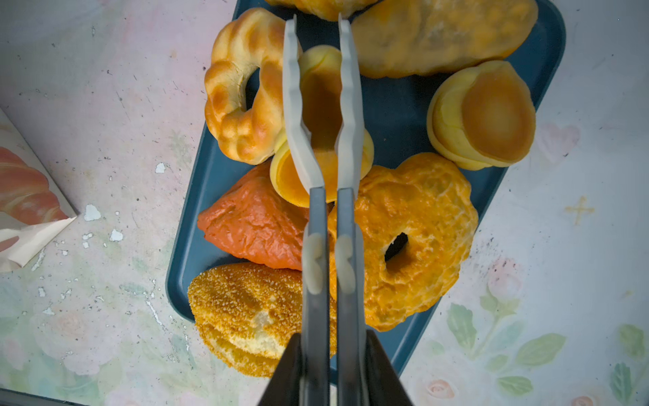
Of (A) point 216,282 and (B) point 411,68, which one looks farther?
(A) point 216,282

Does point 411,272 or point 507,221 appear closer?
point 411,272

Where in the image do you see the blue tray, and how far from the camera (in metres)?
(396, 102), 0.205 metres

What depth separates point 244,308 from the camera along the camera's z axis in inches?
7.56

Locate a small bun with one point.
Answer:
(321, 105)

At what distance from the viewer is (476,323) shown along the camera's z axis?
0.239 m

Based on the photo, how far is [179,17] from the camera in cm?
21.5

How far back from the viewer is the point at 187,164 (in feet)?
0.779

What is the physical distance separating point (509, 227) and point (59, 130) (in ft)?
1.540

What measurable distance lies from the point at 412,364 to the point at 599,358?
19.0 cm

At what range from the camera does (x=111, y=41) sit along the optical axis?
0.223 meters

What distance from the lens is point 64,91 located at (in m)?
0.235

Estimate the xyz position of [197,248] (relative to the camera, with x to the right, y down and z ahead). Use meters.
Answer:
(-0.144, 0.036, 0.248)

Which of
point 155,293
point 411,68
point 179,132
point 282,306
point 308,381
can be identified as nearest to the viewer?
point 308,381

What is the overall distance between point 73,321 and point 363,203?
383 millimetres

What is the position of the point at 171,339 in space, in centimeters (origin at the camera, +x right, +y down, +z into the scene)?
(-19.1, 14.2, 27.4)

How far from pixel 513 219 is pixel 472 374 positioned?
0.163 metres

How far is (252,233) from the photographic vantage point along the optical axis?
188 mm

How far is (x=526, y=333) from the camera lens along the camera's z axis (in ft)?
0.777
